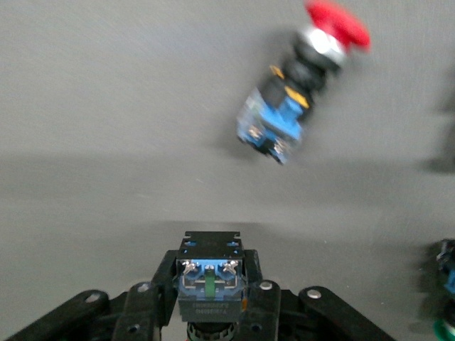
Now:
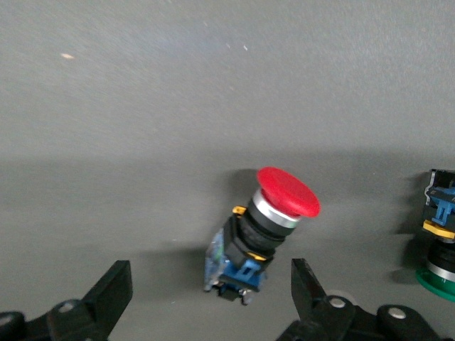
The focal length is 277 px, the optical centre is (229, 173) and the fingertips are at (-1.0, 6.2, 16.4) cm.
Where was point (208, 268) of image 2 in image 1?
[242, 125]
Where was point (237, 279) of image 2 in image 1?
[276, 127]
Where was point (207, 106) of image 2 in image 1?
out of view
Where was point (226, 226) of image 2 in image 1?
[261, 82]
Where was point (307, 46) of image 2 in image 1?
out of view
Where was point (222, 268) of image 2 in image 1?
[261, 112]
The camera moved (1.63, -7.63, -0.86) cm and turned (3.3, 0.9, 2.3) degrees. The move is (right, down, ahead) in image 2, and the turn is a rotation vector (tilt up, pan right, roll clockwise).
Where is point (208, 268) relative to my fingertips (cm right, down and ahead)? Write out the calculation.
Same point in image 1: (242, 125)
Lens distortion: small
Corrected for the turn = (242, 125) rotated by (-3.3, -0.9, -2.3) degrees = (236, 141)
Disparity in y = 141 - 268 = -127 px
Pixels from centre = 141 - 173 = -32 px
Depth = (focal length · move down - pixels from centre · move ahead) / disparity = (277 · (-7.63) - (-32) · (-0.86)) / (-127) = (-2113.51 - 27.52) / (-127) = -2141.03 / (-127) = 16.9 cm
Right of the camera = (x - centre x) · depth / focal length = (208 - 229) · 16.9 / 277 = -1.3 cm
Down from the camera = (y - centre y) · depth / focal length = (268 - 173) · 16.9 / 277 = 5.8 cm
Offset = (right, down, depth) - fingertips = (-1.3, 5.8, 16.9) - (-1.0, 6.2, 16.4) = (-0.3, -0.4, 0.5) cm
Between the fingers? maybe
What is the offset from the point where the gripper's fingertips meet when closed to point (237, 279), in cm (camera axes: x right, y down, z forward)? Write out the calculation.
Same point in image 1: (276, 127)
Lens distortion: small
Corrected for the turn = (276, 127) rotated by (-3.3, -0.9, -2.3) degrees = (270, 142)
Disparity in y = 142 - 279 = -137 px
Pixels from centre = 142 - 173 = -31 px
Depth = (focal length · move down - pixels from centre · move ahead) / disparity = (277 · (-7.63) - (-31) · (-0.86)) / (-137) = (-2113.51 - 26.66) / (-137) = -2140.17 / (-137) = 15.6 cm
Right of the camera = (x - centre x) · depth / focal length = (237 - 229) · 15.6 / 277 = 0.5 cm
Down from the camera = (y - centre y) · depth / focal length = (279 - 173) · 15.6 / 277 = 6.0 cm
Offset = (right, down, depth) - fingertips = (0.5, 6.0, 15.6) - (-1.0, 6.2, 16.4) = (1.5, -0.2, -0.8) cm
Between the fingers? yes
